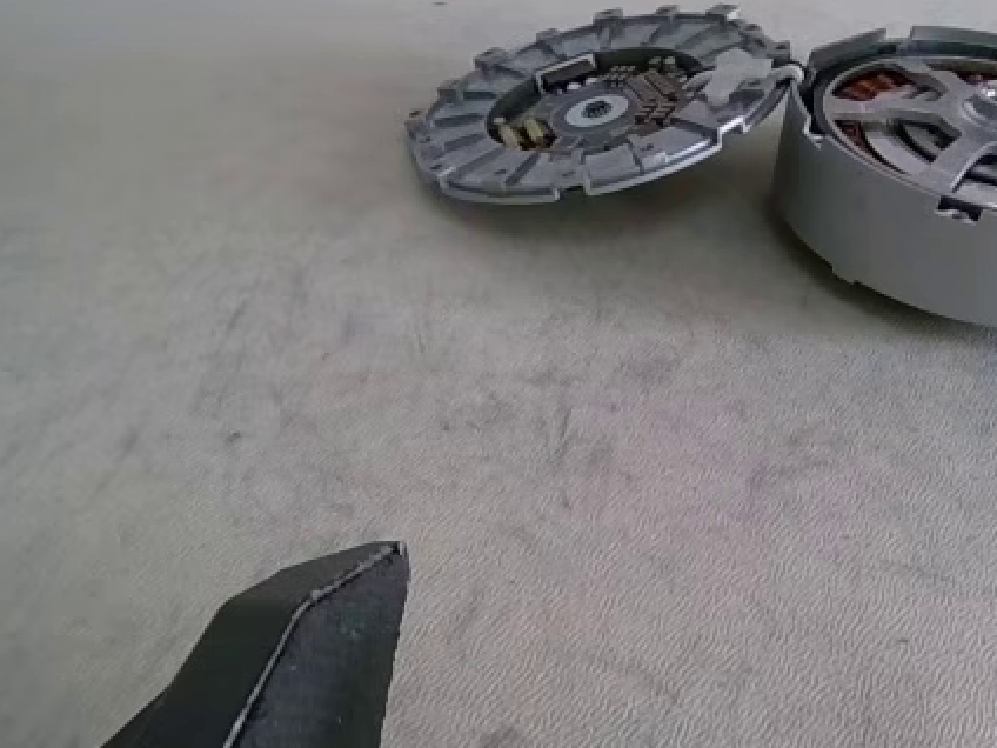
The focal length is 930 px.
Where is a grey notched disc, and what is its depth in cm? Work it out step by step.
Position in the image: (605, 107)
Edges: (418, 165), (786, 42)
Span in pixels = sqrt((786 - 418)^2 + (165 - 42)^2) = 388 px
True span ≈ 9.1 cm
Distance = focal length * true span / span in pixels = 930 * 9.1 / 388 = 21.8 cm
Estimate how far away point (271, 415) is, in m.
0.161
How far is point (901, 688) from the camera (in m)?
0.131
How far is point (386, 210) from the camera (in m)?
0.209
